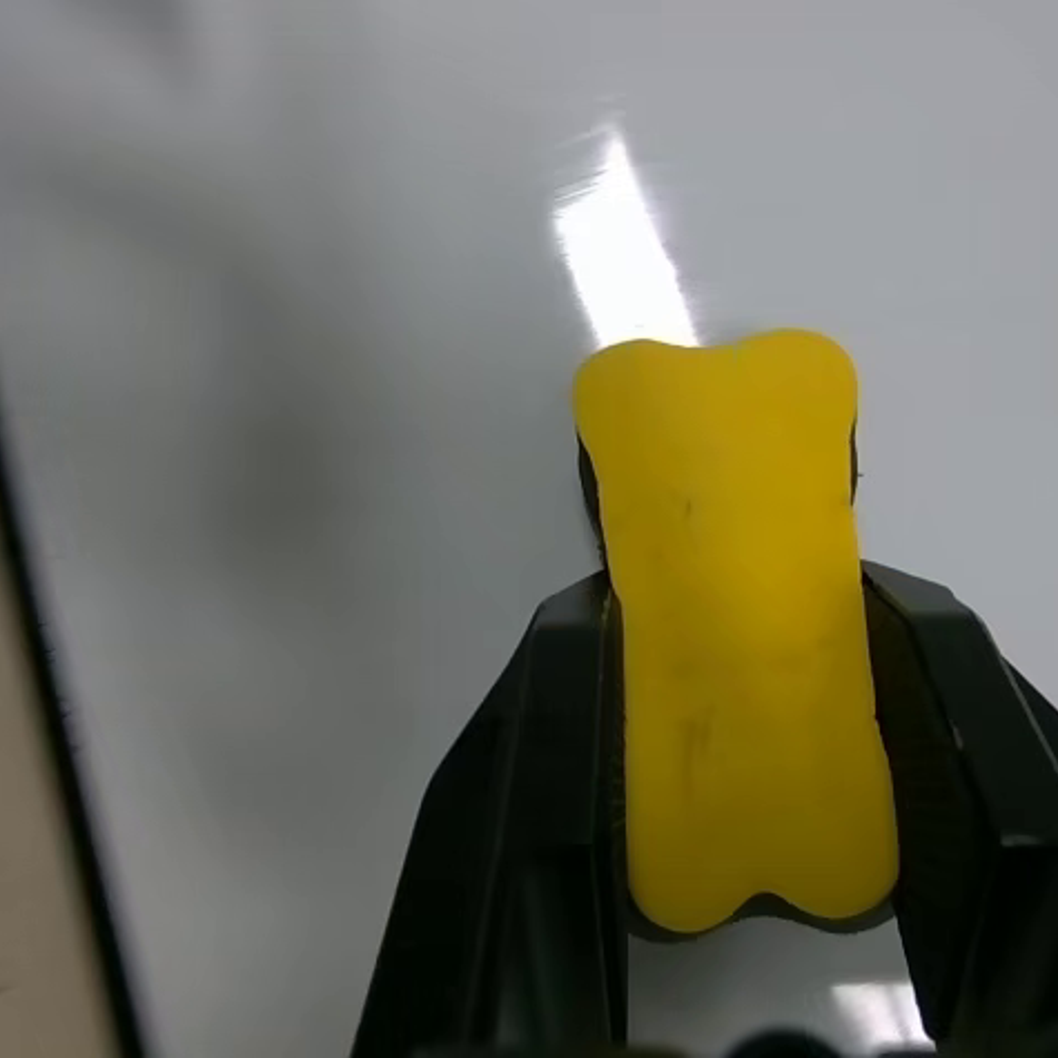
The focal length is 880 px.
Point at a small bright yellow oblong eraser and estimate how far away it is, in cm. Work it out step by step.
Pixel: (718, 446)
Endpoints: (711, 348), (759, 892)
Size in pixels = √((759 − 711)² + (892 − 348)²) = 546 px
Physical size ≈ 5.7 cm
Depth = focal length × physical size / size in pixels = 880 × 5.7 / 546 = 9.2 cm
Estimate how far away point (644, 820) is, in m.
0.08
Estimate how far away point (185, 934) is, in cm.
11.1
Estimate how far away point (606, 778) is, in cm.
6.6
